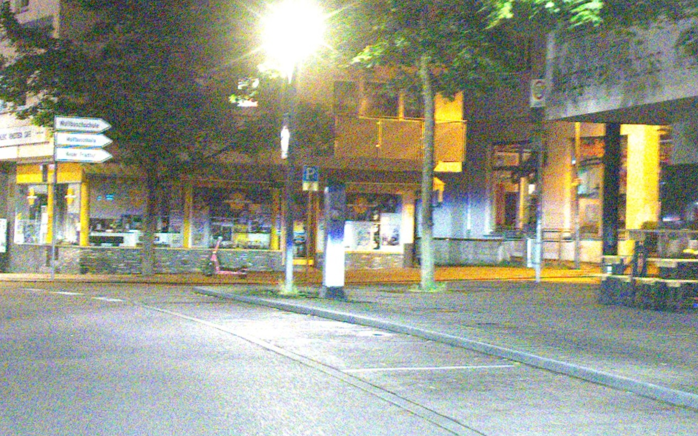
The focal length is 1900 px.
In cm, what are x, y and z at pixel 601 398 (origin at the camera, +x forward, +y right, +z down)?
(1530, 204, 144)

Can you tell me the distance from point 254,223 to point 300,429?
137 feet

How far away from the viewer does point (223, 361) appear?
19185 millimetres

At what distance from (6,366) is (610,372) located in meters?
6.02

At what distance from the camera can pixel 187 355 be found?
65.7 ft

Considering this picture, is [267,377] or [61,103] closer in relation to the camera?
[267,377]

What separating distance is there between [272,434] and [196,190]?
135ft

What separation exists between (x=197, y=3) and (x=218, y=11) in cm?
70

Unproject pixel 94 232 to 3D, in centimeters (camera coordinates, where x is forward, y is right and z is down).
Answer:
(5250, -703, 41)

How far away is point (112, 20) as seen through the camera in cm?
5133

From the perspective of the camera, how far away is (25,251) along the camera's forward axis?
5826 centimetres

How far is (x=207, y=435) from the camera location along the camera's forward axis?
1300cm

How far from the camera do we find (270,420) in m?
13.9

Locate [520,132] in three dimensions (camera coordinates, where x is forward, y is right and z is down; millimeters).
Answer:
(64455, 5834, -2891)

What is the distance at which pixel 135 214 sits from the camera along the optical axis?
5287 cm

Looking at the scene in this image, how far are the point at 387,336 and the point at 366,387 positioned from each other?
6848 millimetres

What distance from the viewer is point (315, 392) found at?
16.0m

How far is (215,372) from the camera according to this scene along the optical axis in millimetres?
17955

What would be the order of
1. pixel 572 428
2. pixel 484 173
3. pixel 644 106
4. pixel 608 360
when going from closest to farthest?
1. pixel 572 428
2. pixel 608 360
3. pixel 644 106
4. pixel 484 173

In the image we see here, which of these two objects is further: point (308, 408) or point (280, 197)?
point (280, 197)

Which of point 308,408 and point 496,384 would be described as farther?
point 496,384

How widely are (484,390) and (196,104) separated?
3052 centimetres

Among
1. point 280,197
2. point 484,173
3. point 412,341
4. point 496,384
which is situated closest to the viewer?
point 496,384
